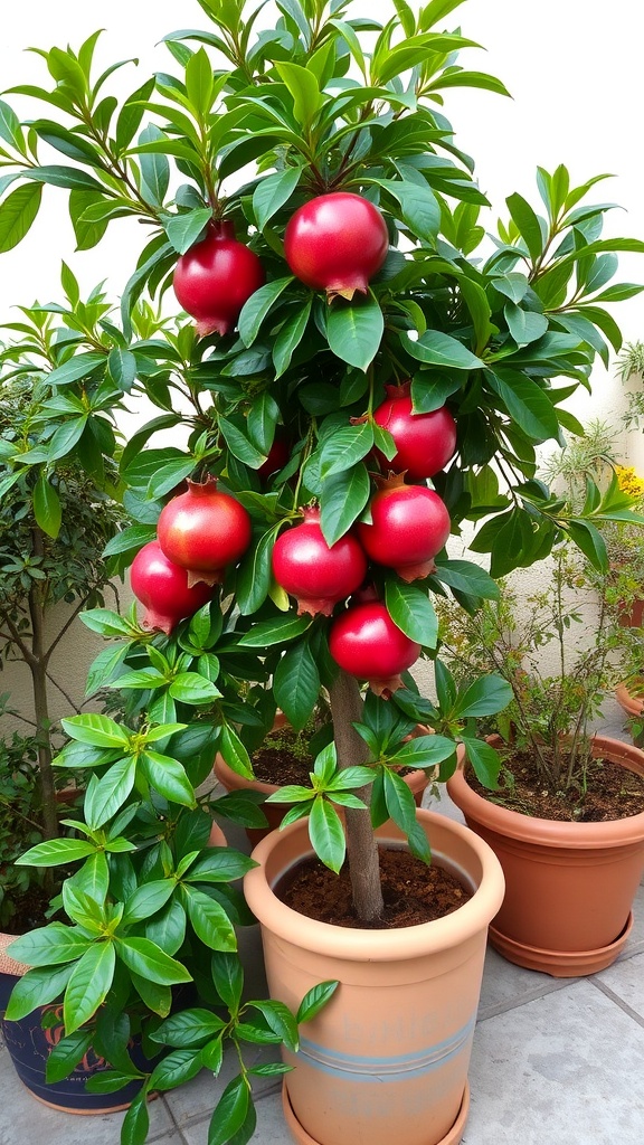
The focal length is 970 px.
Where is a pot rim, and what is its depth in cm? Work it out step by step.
Position in the image: (379, 939)
Edge pixels: (248, 905), (503, 891)
Span in pixels = √((503 − 248)² + (905 − 891)²) = 255 px
Actual span ≈ 29.0 cm
Depth = focal length × actual span ÷ span in pixels = 970 × 29.0 ÷ 255 = 110.3 cm
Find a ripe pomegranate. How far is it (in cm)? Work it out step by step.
Position in the image: (217, 280)
Edge pixels: (204, 336), (229, 223)
Span in pixels = √((229 − 204)² + (336 − 223)²) = 116 px
Actual span ≈ 11.0 cm
Depth = focal length × actual span ÷ span in pixels = 970 × 11.0 ÷ 116 = 92.0 cm
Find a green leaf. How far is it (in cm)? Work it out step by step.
Position in the image: (88, 985)
Edge pixels: (67, 1033), (107, 940)
Span in pixels = √((107 − 67)² + (1033 − 940)²) = 101 px
Actual span ≈ 9.8 cm
Depth = focal length × actual span ÷ span in pixels = 970 × 9.8 ÷ 101 = 94.1 cm
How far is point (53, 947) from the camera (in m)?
0.984
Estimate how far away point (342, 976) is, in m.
1.092
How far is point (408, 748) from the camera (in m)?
1.062
